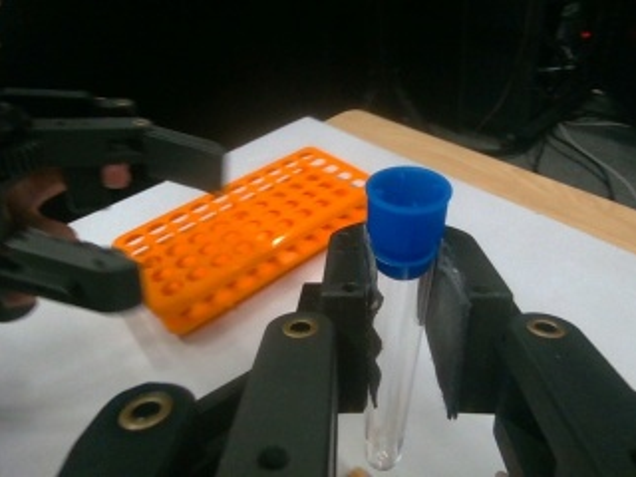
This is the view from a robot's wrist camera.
Which is farther from the spot the photo was taken from, the blue-capped test tube seen at (x=398, y=328) or the spot at pixel (x=275, y=90)?
the spot at pixel (x=275, y=90)
Work out which of the spot at pixel (x=404, y=40) and the spot at pixel (x=154, y=372) is closer to the camera.
the spot at pixel (x=154, y=372)
Does the spot at pixel (x=497, y=54) or the spot at pixel (x=406, y=134) sit farther from the camera?
the spot at pixel (x=497, y=54)
How far does the spot at pixel (x=450, y=249) lie from the point of view of this shot, in meters?
approximately 0.086 metres
